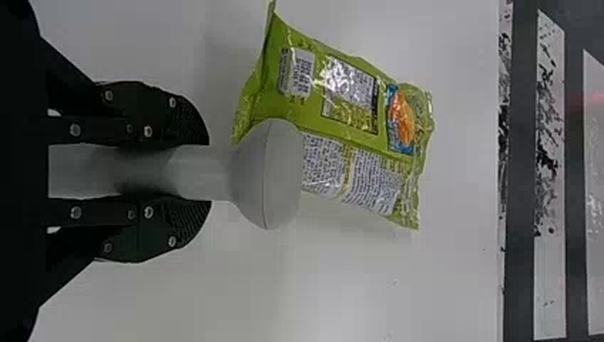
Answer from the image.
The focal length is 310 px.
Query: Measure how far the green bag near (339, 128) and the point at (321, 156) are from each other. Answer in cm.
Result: Approximately 3.0 cm
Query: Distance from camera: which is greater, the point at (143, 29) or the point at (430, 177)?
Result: The point at (430, 177)
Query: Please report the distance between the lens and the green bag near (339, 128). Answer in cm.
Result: Approximately 27.3 cm
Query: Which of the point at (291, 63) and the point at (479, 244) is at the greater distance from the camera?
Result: The point at (479, 244)
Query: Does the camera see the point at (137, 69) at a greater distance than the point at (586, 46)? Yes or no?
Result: No
